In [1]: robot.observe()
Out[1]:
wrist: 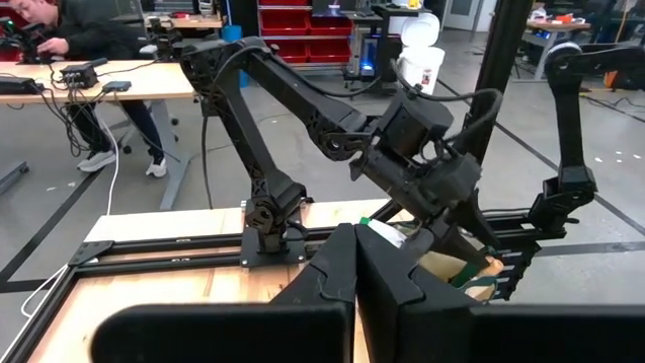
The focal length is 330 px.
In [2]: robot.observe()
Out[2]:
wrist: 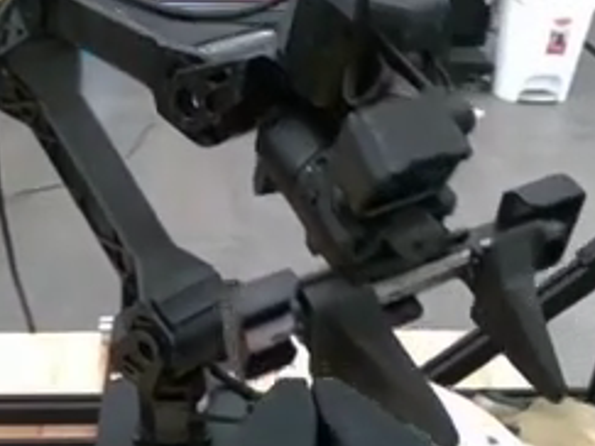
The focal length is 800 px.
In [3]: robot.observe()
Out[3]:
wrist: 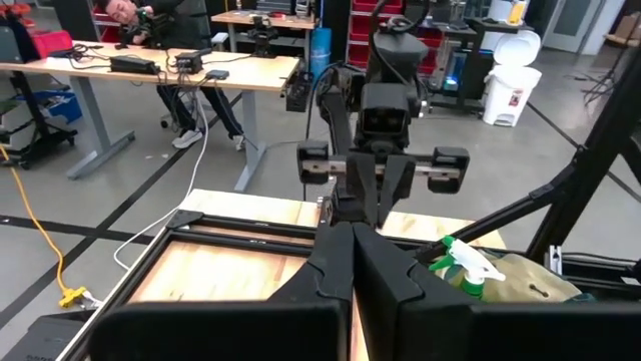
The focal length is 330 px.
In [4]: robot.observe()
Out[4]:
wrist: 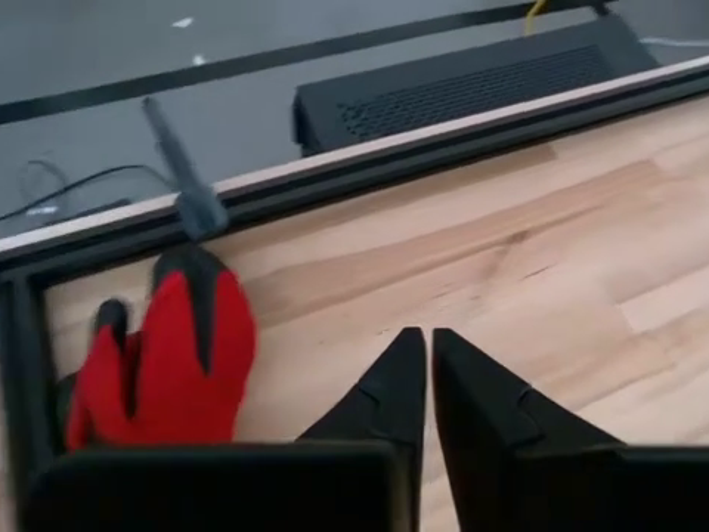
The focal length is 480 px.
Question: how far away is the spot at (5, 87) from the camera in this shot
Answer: 4.7 ft

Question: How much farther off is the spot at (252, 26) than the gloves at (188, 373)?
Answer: 4.5 ft

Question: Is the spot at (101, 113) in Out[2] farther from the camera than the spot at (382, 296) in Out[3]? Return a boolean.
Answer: True

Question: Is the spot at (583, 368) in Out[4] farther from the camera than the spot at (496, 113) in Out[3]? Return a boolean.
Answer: False

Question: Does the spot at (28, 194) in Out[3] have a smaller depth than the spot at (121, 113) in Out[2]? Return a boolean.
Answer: True

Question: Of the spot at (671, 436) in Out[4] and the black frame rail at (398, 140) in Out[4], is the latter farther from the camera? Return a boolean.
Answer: True

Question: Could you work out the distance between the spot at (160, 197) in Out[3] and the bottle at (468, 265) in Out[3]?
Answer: 7.1 ft

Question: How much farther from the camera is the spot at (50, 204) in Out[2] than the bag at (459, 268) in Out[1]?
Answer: 7.3 ft

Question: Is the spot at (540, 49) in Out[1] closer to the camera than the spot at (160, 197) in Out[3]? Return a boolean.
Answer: False

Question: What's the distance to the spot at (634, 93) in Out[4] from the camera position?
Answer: 1.2 ft

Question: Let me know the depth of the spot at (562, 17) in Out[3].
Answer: 16.0 ft

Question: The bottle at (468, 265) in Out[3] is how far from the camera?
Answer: 1.5 ft

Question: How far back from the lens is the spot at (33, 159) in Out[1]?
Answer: 8.5 ft

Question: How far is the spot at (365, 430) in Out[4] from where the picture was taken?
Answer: 0.2 ft

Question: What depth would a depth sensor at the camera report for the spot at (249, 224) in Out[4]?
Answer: 1.0 ft

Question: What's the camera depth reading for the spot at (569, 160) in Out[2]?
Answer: 10.8 ft

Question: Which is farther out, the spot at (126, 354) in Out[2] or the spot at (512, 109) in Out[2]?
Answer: The spot at (512, 109) in Out[2]

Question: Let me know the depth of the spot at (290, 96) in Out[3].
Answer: 6.6 ft

